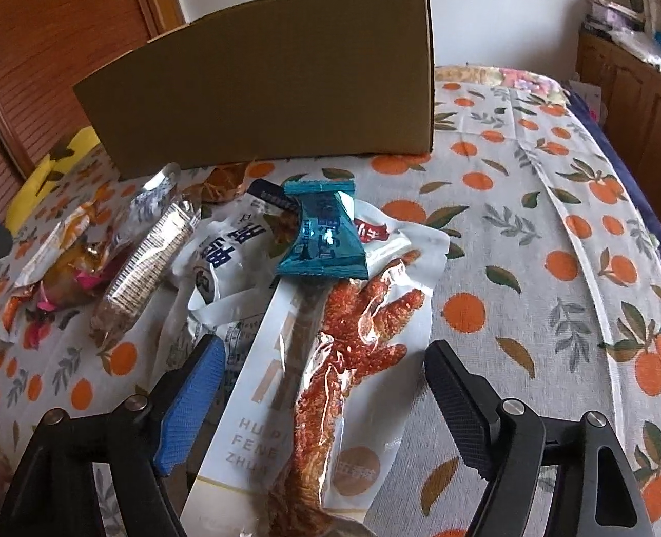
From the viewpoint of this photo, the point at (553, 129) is 21.7 centimetres away.
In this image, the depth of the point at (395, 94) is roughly 17.5 centimetres.
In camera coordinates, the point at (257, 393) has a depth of 10.9 centimetres.
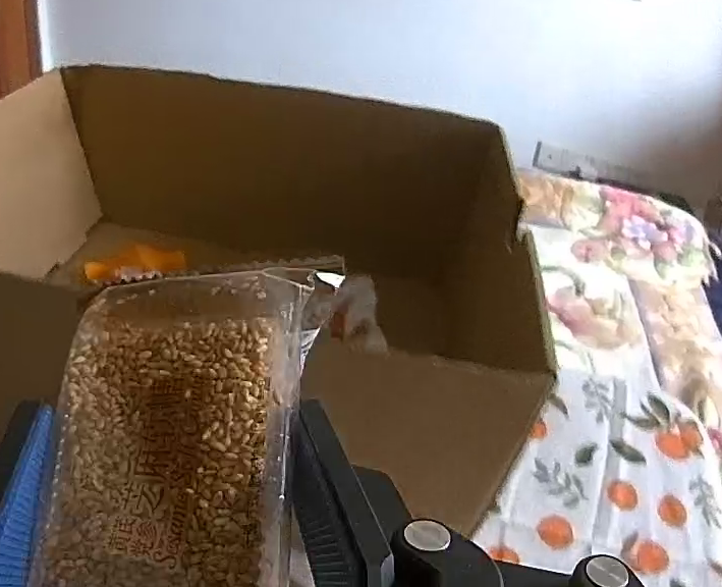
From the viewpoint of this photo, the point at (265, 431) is 10.6 centimetres away.
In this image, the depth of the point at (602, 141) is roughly 191.6 centimetres.
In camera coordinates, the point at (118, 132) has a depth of 40.4 centimetres.
